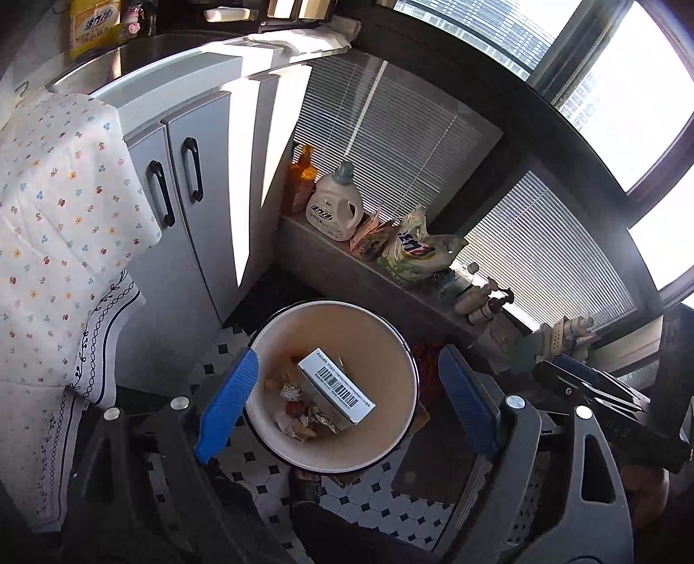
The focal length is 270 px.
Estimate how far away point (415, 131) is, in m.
0.57
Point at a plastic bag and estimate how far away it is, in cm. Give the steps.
Location: (413, 255)
Edges: (397, 234), (442, 269)
Size in the image = sqrt((442 - 397)^2 + (269 - 234)^2) = 57 px
True size ≈ 16.2 cm
Depth = focal length * true size / size in the image = 270 * 16.2 / 57 = 76.7 cm
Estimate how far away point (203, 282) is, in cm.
57.6
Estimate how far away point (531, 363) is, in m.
0.71
